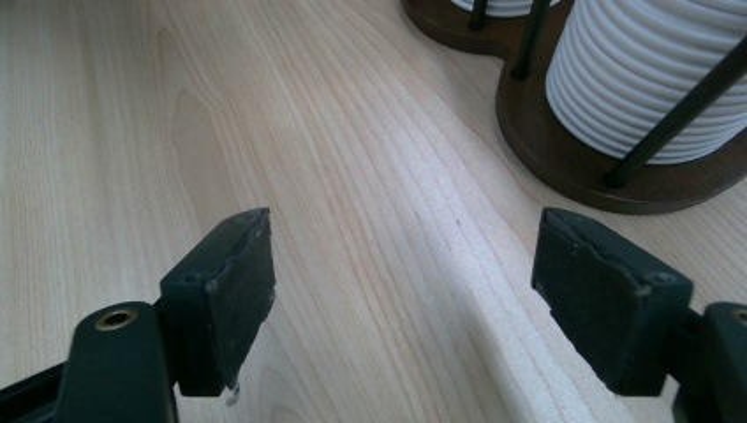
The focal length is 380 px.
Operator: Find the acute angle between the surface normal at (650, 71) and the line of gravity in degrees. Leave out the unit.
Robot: 90
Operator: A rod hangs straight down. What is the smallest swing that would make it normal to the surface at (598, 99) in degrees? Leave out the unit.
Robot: 89
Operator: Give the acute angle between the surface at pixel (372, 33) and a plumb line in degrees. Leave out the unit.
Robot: 90
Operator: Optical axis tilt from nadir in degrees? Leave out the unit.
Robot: 26
